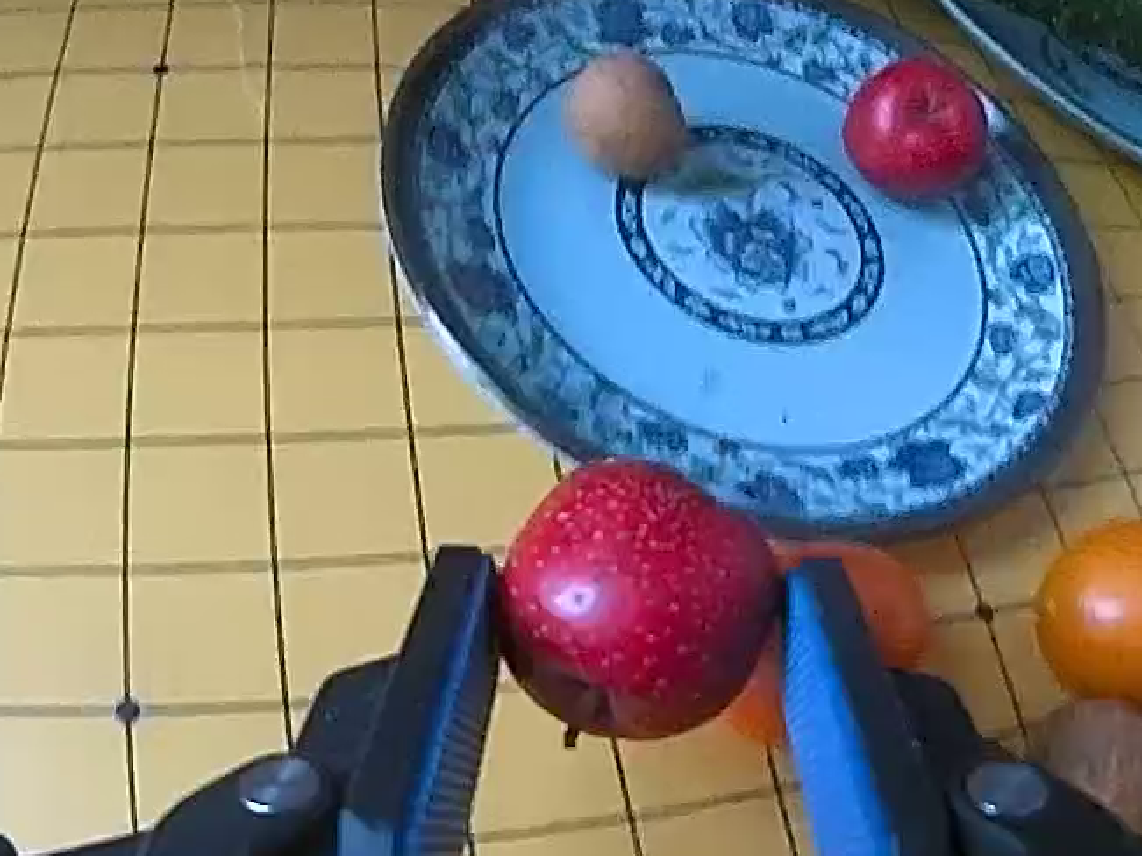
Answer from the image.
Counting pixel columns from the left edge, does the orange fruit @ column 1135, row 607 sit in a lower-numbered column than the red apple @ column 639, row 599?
No.
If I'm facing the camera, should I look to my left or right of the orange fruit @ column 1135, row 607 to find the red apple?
Right.
